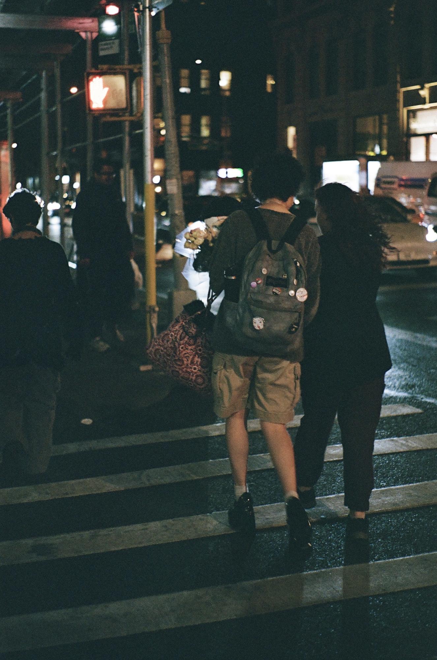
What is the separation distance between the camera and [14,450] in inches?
206

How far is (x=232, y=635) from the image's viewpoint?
3.48m

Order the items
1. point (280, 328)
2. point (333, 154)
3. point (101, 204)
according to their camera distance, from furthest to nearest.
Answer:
point (333, 154), point (101, 204), point (280, 328)

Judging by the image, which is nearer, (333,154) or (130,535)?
(130,535)

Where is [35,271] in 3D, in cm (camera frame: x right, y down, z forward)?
(-109, -35, 508)

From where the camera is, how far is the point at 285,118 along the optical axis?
47.6 m

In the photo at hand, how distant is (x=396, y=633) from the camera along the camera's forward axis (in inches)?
138

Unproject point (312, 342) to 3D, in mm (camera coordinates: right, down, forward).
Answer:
(504, 65, 4574)

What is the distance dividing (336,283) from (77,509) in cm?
204

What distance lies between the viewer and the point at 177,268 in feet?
33.0

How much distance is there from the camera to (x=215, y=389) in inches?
178

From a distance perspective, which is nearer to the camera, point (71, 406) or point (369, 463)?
point (369, 463)

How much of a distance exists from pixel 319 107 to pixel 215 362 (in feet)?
137

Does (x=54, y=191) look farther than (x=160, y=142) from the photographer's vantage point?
No

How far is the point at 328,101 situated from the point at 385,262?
4076cm

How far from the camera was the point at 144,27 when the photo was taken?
28.1 feet

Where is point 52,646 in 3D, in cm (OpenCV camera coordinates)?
(-66, 126, 339)

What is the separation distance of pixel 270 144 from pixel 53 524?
186 ft

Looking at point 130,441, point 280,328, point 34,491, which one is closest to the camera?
point 280,328

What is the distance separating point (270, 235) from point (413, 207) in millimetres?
23156

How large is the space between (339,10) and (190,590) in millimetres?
42050

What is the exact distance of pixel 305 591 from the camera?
3.91 meters

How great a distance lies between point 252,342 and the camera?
4156mm
